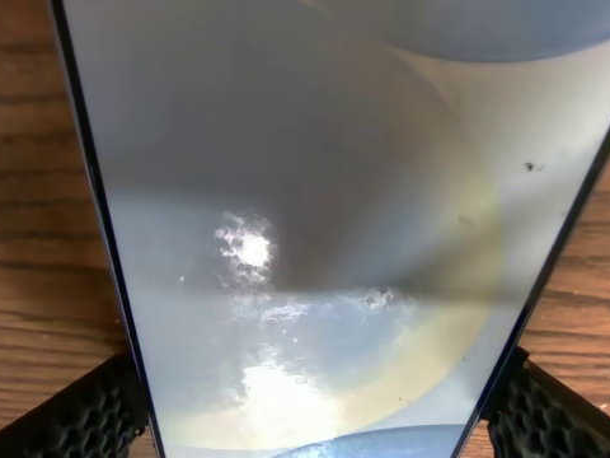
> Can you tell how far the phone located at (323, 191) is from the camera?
About 6 centimetres.
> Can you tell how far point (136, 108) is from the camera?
About 6 centimetres.
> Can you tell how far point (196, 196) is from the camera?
About 6 centimetres.
